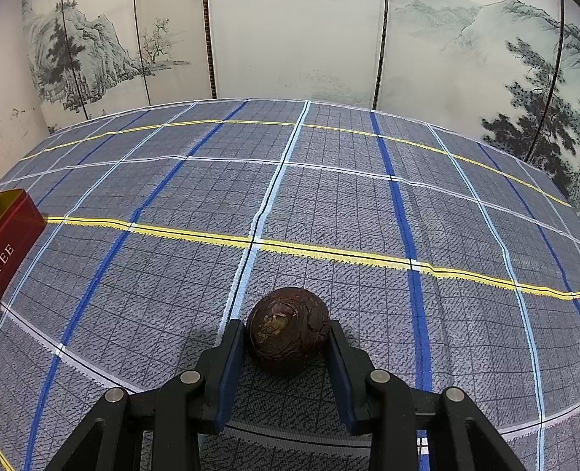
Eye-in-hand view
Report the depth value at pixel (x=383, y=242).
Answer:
16.9 centimeters.
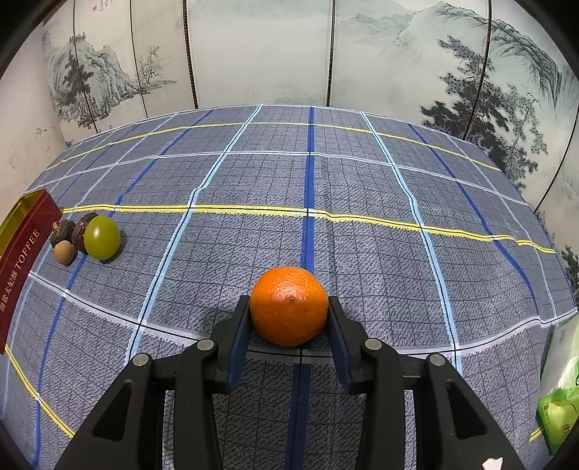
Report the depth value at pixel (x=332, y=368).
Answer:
10.2 centimeters.
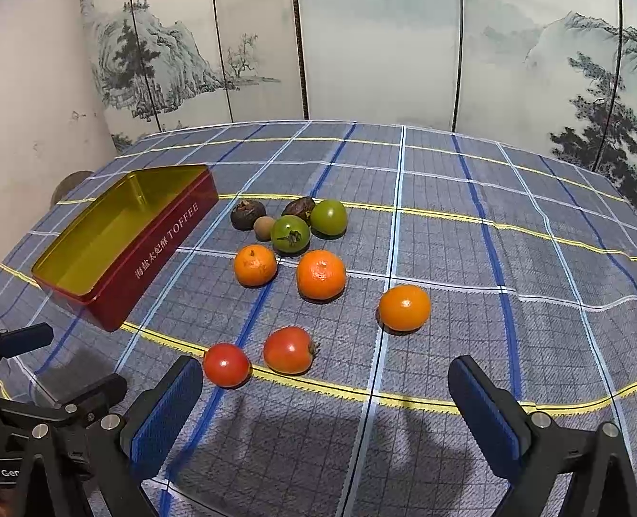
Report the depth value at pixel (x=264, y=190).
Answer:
38.3 centimeters.
